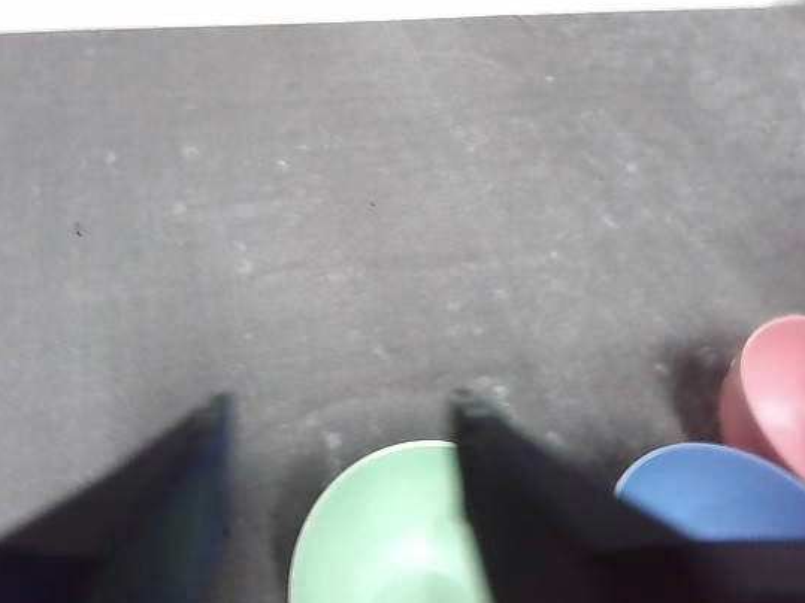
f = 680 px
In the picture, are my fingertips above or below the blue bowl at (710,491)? above
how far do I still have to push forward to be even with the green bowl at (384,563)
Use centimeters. 18 centimeters
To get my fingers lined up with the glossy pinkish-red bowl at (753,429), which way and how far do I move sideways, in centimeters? 23 centimeters right
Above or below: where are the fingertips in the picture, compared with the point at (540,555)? above
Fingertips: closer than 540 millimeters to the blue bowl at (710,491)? yes
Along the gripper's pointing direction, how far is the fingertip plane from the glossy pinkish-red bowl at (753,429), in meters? 0.22 meters
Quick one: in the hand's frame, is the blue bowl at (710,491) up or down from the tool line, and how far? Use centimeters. 18 centimeters down
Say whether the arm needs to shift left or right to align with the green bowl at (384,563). right
